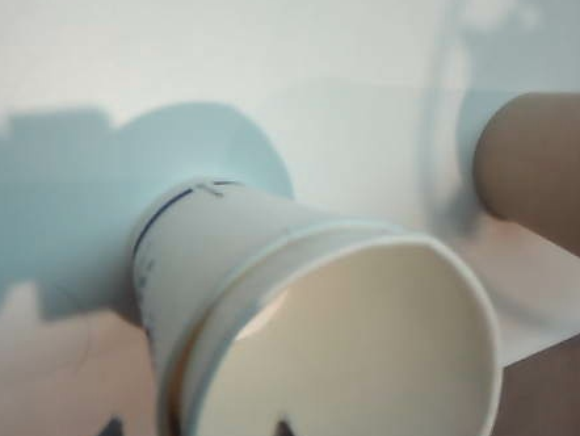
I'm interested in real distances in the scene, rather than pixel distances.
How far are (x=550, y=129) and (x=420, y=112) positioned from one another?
0.045 metres

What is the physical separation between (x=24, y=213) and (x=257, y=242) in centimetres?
9.2

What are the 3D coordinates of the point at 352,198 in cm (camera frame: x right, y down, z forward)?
(2.4, -0.7, 22.7)

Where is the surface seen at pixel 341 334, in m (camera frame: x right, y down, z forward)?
(0.015, 0.035, 0.179)

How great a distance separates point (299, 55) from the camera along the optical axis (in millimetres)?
201

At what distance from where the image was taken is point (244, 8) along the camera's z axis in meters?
0.189

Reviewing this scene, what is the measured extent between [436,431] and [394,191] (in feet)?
0.350

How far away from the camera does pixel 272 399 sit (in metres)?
0.181

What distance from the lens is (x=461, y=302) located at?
0.137 metres

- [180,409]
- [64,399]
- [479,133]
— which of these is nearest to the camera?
[180,409]

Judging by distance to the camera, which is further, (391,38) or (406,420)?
(391,38)

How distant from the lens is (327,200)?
0.731ft

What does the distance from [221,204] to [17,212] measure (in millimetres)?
64

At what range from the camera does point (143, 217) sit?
19.3 centimetres

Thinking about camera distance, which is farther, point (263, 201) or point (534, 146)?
point (534, 146)

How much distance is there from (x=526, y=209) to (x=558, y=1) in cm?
8.6

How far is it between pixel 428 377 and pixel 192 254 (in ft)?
0.220

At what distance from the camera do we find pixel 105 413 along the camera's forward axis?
0.210 meters

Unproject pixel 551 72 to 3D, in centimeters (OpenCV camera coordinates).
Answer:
(10.7, -6.0, 25.1)

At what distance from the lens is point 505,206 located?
0.783ft

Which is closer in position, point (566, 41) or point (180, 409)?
point (180, 409)

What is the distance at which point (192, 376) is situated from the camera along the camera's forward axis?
4.10 inches

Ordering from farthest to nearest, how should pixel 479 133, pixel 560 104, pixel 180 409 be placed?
pixel 479 133 > pixel 560 104 > pixel 180 409
